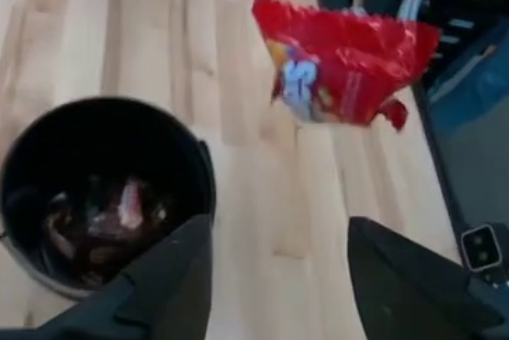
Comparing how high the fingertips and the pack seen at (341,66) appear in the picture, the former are lower.
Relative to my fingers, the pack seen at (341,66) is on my right.
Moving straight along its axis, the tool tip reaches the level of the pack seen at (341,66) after 2 inches.
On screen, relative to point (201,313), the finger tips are higher.
